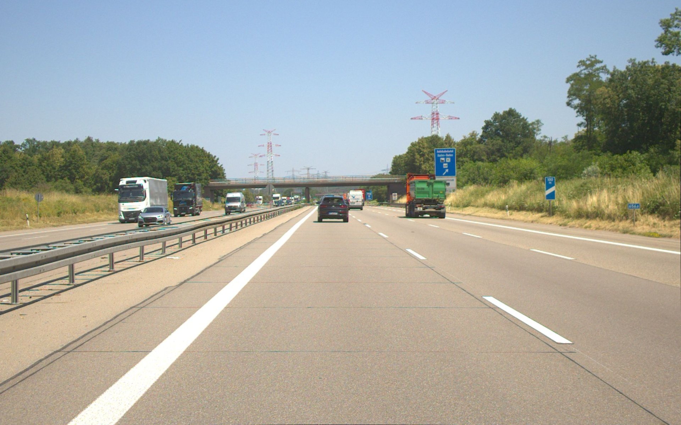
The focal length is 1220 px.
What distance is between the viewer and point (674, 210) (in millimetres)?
56140

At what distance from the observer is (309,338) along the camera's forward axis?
1321cm

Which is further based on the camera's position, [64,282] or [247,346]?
[64,282]

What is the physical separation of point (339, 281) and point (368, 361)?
35.1 ft

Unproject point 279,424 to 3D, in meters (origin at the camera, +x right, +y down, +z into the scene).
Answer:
(-0.39, 1.44, 8.11)

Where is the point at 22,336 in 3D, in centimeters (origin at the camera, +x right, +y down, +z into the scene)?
(-344, 139, 1322)

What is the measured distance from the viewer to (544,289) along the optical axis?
65.8ft

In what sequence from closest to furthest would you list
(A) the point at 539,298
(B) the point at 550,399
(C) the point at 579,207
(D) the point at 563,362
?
(B) the point at 550,399, (D) the point at 563,362, (A) the point at 539,298, (C) the point at 579,207

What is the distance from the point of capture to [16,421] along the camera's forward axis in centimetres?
821

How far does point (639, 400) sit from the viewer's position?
9.14 meters

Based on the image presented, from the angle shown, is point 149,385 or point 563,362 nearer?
point 149,385

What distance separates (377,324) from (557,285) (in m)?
7.27

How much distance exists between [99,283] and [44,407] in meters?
12.9

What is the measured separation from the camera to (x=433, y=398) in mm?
9202

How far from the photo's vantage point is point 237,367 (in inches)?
426

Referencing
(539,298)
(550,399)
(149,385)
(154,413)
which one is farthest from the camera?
(539,298)

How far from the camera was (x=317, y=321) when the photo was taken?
584 inches

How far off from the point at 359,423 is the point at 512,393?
1.75 metres

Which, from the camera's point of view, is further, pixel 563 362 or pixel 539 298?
pixel 539 298

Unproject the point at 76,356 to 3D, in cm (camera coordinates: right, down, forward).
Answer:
(-251, 141, 1164)

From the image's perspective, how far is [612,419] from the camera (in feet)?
27.8

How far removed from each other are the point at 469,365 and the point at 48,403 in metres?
3.92

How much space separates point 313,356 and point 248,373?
125 centimetres
